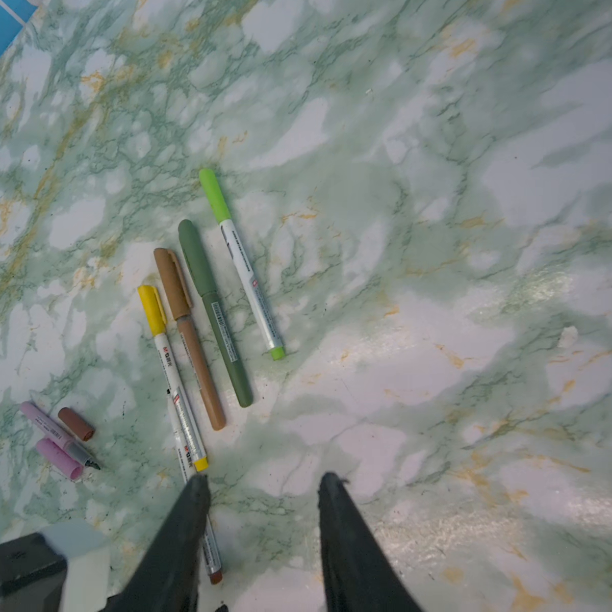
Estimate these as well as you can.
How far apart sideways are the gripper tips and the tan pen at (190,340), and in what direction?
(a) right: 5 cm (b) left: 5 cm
(b) left: 5 cm

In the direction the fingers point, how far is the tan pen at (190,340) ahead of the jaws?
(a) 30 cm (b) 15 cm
(b) 15 cm

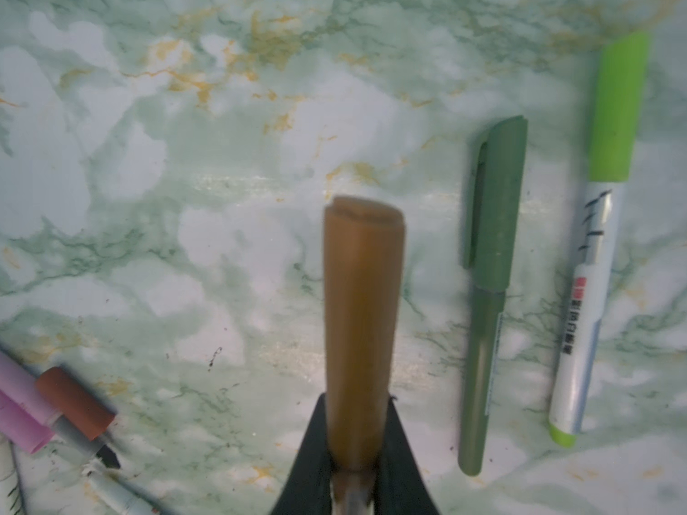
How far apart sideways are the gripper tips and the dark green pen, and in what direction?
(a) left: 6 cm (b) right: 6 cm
(b) right: 6 cm

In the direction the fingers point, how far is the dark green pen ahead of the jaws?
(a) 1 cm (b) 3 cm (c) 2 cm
(b) 3 cm

